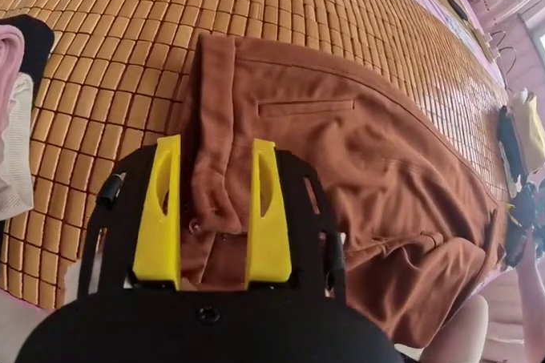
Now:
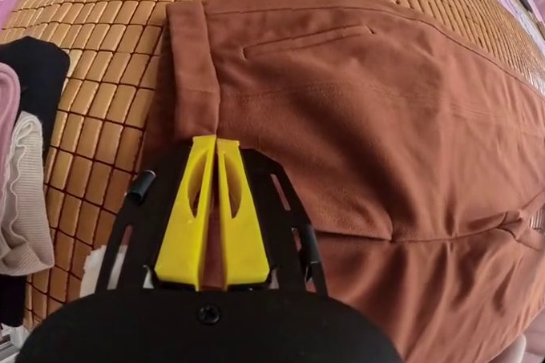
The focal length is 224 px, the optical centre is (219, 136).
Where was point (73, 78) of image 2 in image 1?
[55, 53]
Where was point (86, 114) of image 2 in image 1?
[67, 80]
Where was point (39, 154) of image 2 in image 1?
[28, 109]
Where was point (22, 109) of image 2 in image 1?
[20, 69]
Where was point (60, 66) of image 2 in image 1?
[48, 42]
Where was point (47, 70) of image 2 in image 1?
[39, 42]
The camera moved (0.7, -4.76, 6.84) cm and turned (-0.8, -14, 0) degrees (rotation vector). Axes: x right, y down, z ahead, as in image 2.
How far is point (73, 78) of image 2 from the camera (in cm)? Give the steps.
Match in image 1: (55, 53)
Lens distortion: too large to triangulate
Estimated depth ≈ 20.6 cm
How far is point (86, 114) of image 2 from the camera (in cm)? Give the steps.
Match in image 1: (67, 80)
Lens distortion: too large to triangulate
Estimated depth ≈ 19.3 cm
